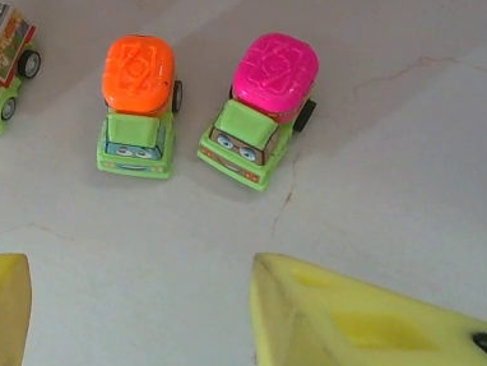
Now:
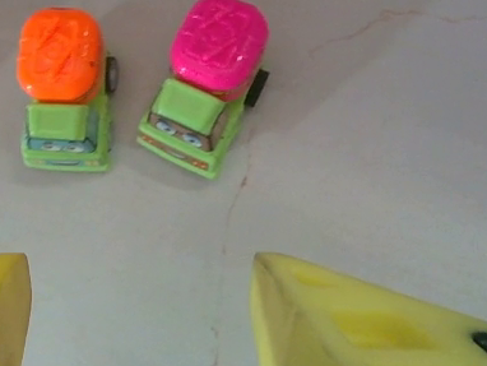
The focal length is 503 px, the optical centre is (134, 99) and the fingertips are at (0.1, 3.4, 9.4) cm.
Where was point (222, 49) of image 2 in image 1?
[279, 77]
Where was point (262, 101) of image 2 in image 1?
[308, 128]
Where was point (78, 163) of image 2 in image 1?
[145, 169]
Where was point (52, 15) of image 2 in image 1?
[135, 41]
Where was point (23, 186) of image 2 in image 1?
[93, 187]
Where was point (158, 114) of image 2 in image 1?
[220, 129]
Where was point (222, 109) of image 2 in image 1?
[275, 129]
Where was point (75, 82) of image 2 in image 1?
[151, 97]
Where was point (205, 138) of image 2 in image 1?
[259, 152]
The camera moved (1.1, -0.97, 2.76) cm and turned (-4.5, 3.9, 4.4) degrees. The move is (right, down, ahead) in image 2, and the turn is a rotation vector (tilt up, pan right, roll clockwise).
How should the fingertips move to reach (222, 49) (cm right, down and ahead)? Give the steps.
Match in image 1: (279, 77)
Lens distortion: small
Without the rotation = (279, 77) rotated by (4.5, -3.9, -4.4) degrees = (240, 28)
Parallax in y = 28 − 49 = -21 px
Pixels from centre = 28 − 99 = -71 px
Depth = (focal length × move down − pixels from centre × move ahead) ÷ parallax = (503 × (-0.97) − (-71) × 2.76) ÷ (-21) = (-487.91 − (-195.96)) ÷ (-21) = -291.95 ÷ (-21) = 13.9 cm
Right of the camera = (x − centre x) × depth ÷ focal length = (222 − 134) × 13.9 ÷ 503 = 2.4 cm
Down from the camera = (y − centre y) × depth ÷ focal length = (49 − 99) × 13.9 ÷ 503 = -1.4 cm
Offset = (right, down, depth) − fingertips = (2.4, -1.4, 13.9) − (0.1, 3.4, 9.4) = (2.3, -4.8, 4.5) cm
Between the fingers? no
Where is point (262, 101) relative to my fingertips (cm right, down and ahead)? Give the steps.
Match in image 1: (308, 128)
Lens distortion: small
Without the rotation = (308, 128) rotated by (4.5, -3.9, -4.4) degrees = (271, 76)
Parallax in y = 76 − 101 = -25 px
Pixels from centre = 76 − 99 = -23 px
Depth = (focal length × move down − pixels from centre × move ahead) ÷ parallax = (503 × (-0.97) − (-23) × 2.76) ÷ (-25) = (-487.91 − (-63.48)) ÷ (-25) = -424.43 ÷ (-25) = 17.0 cm
Right of the camera = (x − centre x) × depth ÷ focal length = (262 − 134) × 17.0 ÷ 503 = 4.3 cm
Down from the camera = (y − centre y) × depth ÷ focal length = (101 − 99) × 17.0 ÷ 503 = 0.1 cm
Offset = (right, down, depth) − fingertips = (4.3, 0.1, 17.0) − (0.1, 3.4, 9.4) = (4.2, -3.3, 7.6) cm
Between the fingers? no
